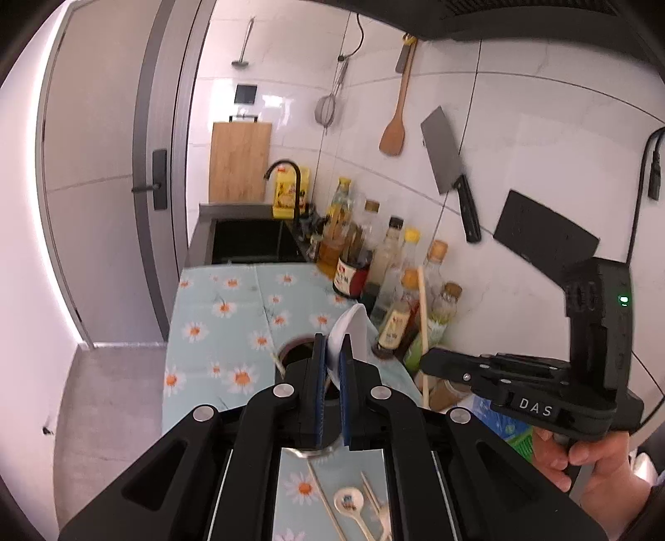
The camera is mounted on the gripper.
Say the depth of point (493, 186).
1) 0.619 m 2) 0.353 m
2)
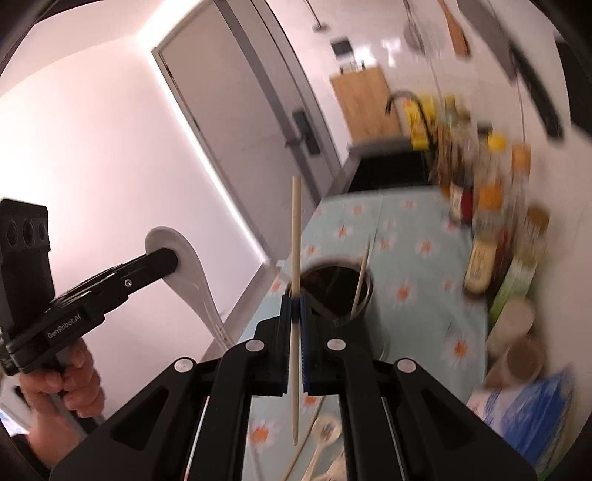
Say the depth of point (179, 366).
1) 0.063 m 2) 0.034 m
1)
